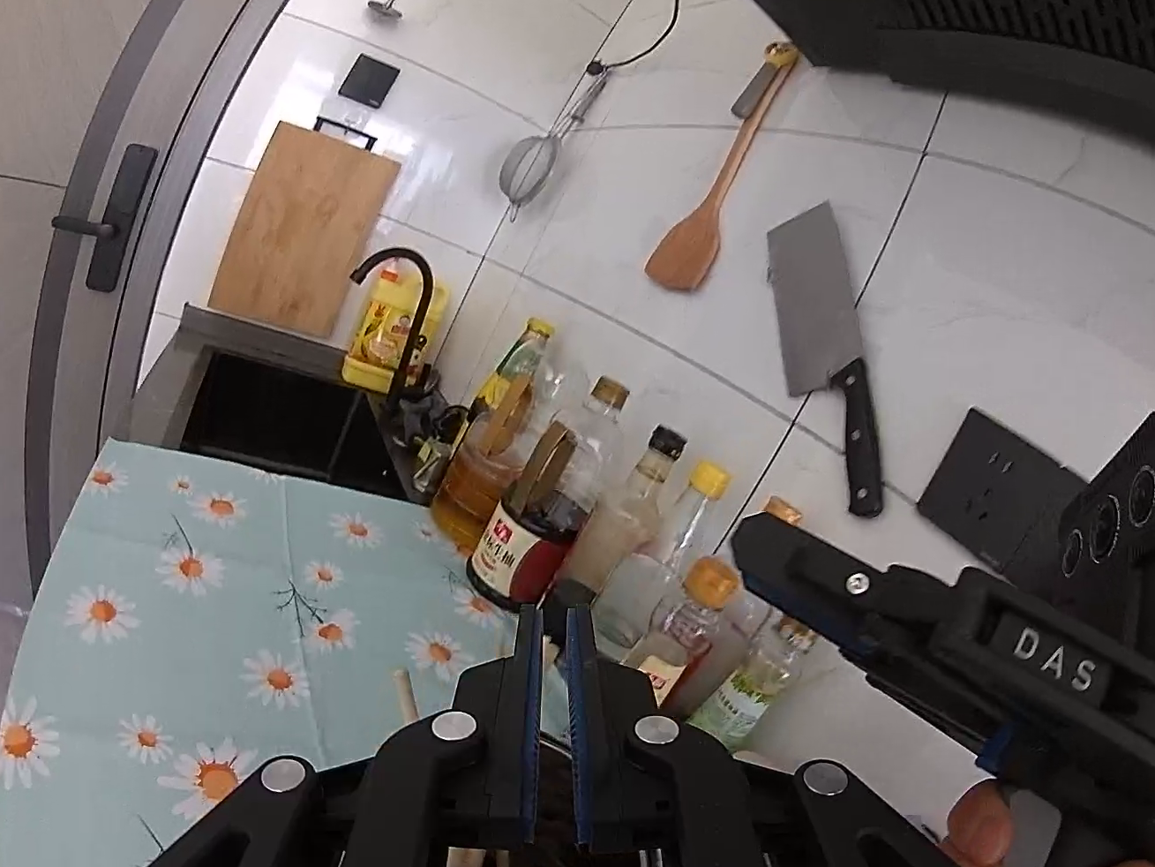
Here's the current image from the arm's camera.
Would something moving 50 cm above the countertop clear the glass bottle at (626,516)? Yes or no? Yes.
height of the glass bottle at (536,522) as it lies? 23.3 cm.
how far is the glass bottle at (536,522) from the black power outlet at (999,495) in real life 42.1 cm.
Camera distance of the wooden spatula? 57.2 cm.
